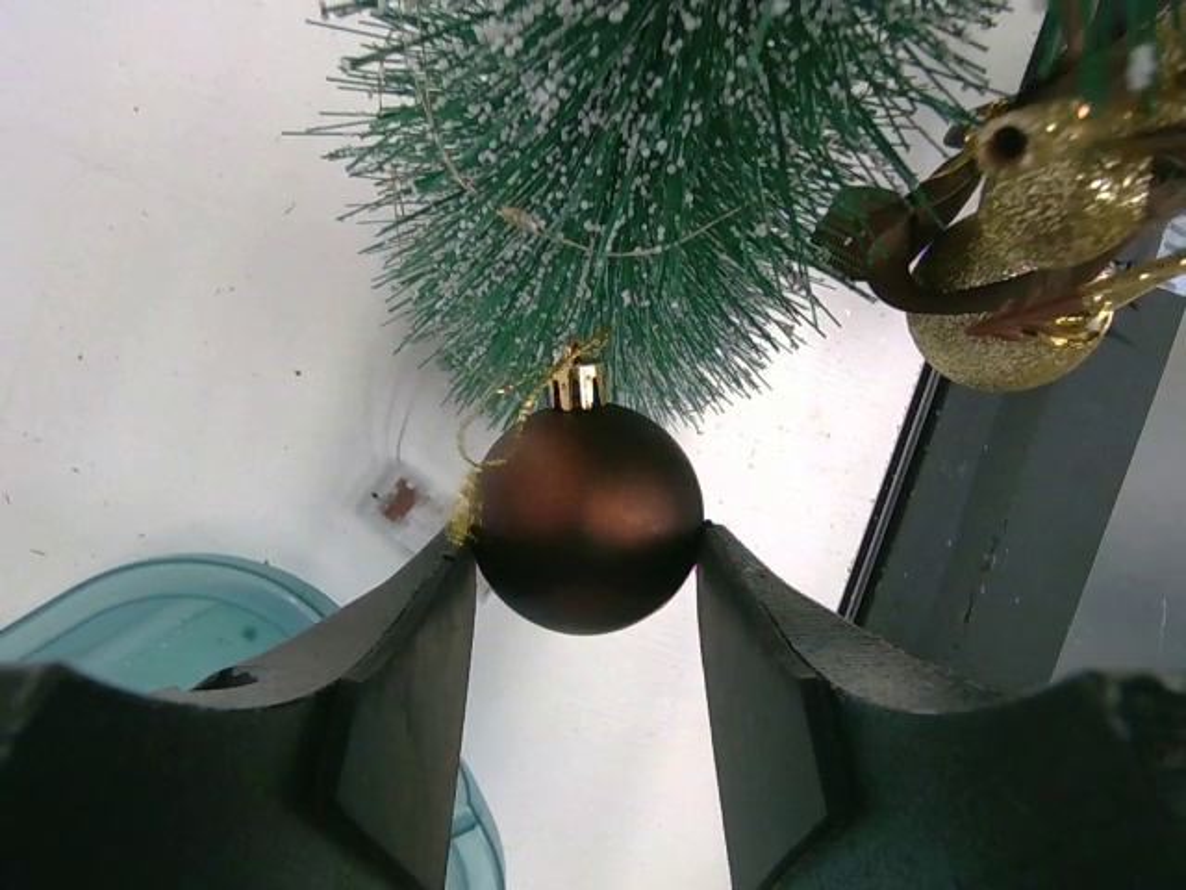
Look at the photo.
If this image had been mistakenly mirrored left-to-right, on which side of the glittery gold ornament would the glossy brown bauble appear, left or right?
[1] right
[2] left
Answer:
1
If the glittery gold ornament had to be moved to sit on the centre marker, should it go right or left?
[1] right
[2] left
Answer:
2
With y measured upward from the image's bottom edge, which of the glossy brown bauble or the glittery gold ornament comes first when sorting by y descending?
[1] the glossy brown bauble
[2] the glittery gold ornament
Answer:
2
A horizontal line sweeps up the photo from the bottom edge. Which of the glossy brown bauble or the glittery gold ornament does it touch first?
[1] the glittery gold ornament
[2] the glossy brown bauble
Answer:
2
